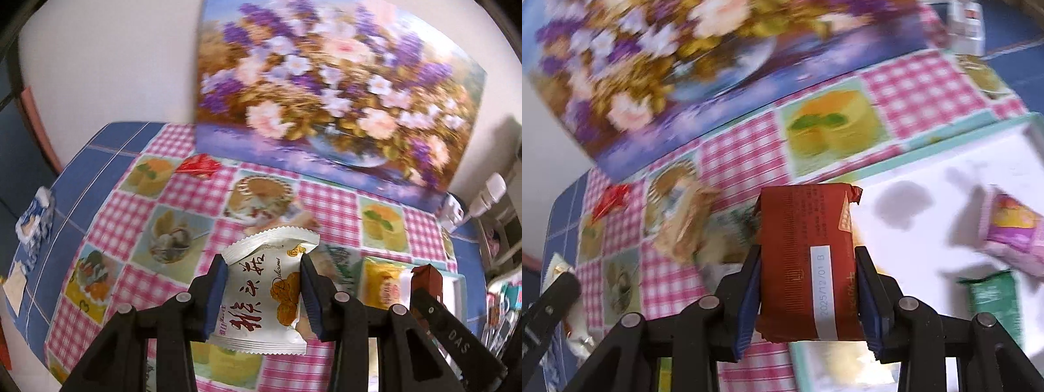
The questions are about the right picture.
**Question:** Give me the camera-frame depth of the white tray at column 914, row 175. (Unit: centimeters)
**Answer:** ~24.3cm

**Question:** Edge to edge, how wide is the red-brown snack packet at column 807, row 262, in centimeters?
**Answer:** ~3.9cm

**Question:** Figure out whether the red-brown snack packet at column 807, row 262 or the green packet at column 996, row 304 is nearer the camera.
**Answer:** the red-brown snack packet

